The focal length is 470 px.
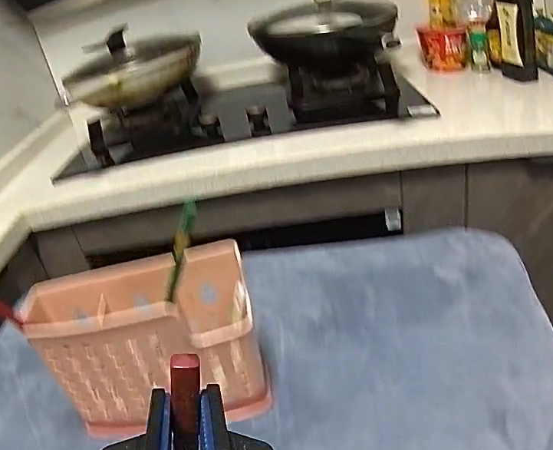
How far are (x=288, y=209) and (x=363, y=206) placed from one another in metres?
0.130

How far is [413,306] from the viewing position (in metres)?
0.501

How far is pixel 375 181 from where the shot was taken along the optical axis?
78.8 cm

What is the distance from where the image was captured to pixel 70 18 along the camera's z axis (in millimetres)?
1167

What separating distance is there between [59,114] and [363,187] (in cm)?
92.7

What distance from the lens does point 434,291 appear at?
0.515m

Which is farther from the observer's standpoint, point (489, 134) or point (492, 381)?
point (489, 134)

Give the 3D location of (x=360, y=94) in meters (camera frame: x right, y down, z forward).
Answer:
(0.177, -0.268, 0.944)

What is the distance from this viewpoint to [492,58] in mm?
1043

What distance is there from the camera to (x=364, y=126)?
0.824 metres

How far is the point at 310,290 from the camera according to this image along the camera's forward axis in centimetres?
55.3

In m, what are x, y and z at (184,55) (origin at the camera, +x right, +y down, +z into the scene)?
(-0.178, -0.357, 0.938)

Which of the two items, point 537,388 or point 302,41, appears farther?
point 302,41

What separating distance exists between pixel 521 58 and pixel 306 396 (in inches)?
35.93

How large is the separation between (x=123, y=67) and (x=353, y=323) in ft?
2.279

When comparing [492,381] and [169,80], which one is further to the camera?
[169,80]

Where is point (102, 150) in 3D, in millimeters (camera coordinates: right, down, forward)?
(-367, -168, 967)

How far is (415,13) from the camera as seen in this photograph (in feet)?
3.847

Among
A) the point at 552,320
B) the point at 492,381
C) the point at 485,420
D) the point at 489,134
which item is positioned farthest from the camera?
the point at 552,320

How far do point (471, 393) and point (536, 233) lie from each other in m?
0.564

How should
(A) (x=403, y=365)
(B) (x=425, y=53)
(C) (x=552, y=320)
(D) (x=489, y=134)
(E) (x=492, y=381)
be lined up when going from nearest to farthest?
(E) (x=492, y=381), (A) (x=403, y=365), (D) (x=489, y=134), (C) (x=552, y=320), (B) (x=425, y=53)

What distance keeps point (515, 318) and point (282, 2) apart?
1005 mm

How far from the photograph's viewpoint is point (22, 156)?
3.361ft
